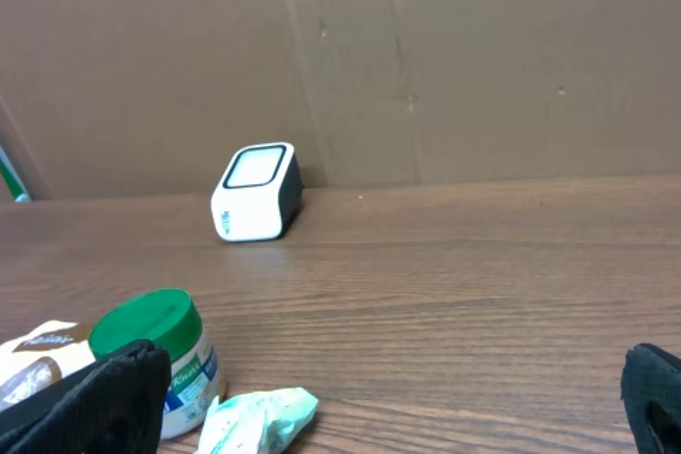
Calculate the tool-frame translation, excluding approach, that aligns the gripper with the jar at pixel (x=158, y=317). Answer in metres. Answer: Move 0.169 metres to the left and 0.132 metres down.
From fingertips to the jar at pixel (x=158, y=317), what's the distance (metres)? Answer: Close to 0.277 metres.
